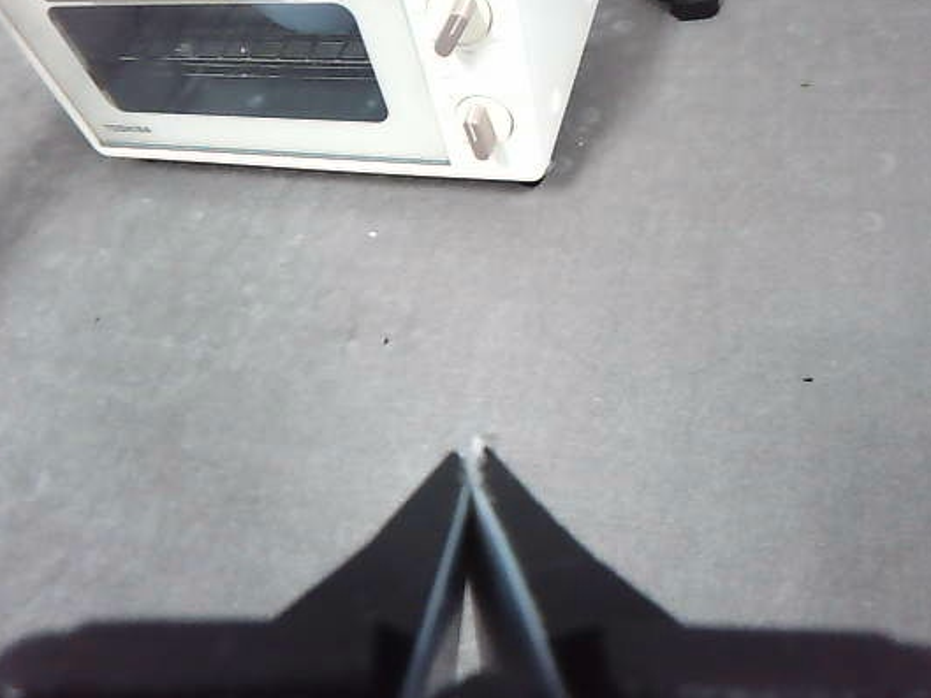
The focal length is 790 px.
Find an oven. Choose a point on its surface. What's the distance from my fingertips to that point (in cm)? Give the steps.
Where the fingertips would meet: at (476, 468), depth: about 13.4 cm
Oven: at (426, 92), depth: about 48.6 cm
Forward = object depth - fingertip depth = 48.6 - 13.4 = 35.2 cm
Right of the fingertips: about -3.1 cm
Down from the fingertips: about -16.3 cm
Straight-line distance = sqrt(forward^2 + right^2 + down^2) = sqrt(35.2^2 + (-3.1)^2 + (-16.3)^2) = 38.9 cm
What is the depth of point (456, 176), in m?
0.577
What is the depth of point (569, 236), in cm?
52.6
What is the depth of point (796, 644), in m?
0.058
